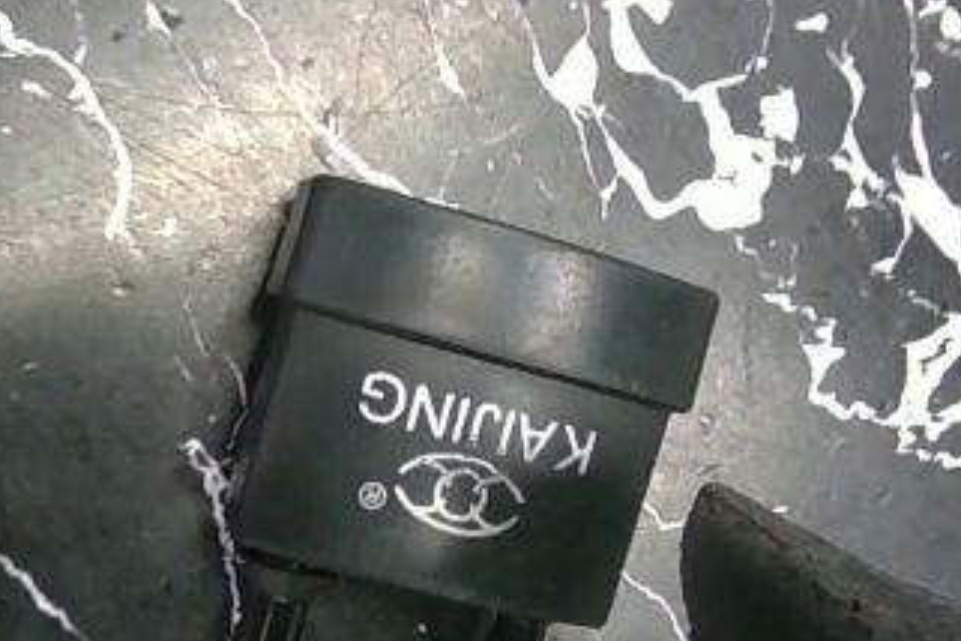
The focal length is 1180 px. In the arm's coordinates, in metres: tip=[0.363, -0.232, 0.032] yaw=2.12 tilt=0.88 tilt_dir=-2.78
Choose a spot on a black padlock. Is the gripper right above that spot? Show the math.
Black padlock: pixel (468, 387)
Spot straight below the gripper: (329, 513)
Gap right in the picture ≈ 0.016 m
Gap up in the picture ≈ 0.016 m
Picture right, in the arm's axes = (cos(yaw), sin(yaw)) = (cos(2.12), sin(2.12)) = (-0.522, 0.853)
Picture up, in the arm's axes = (-sin(yaw), cos(yaw)) = (-0.853, -0.522)
Move = gap right * picture right + gap up * picture up = 0.016 * (-0.522, 0.853) + 0.016 * (-0.853, -0.522) = (-0.022, 0.005) m
Goal = tip + move = (0.363, -0.232) + (-0.022, 0.005) = (0.341, -0.227) m
Distance to move = sqrt((-0.022)^2 + 0.005^2) = 0.023 m
Lined up (within 0.02 m)? 0.023 >= 0.02, so no
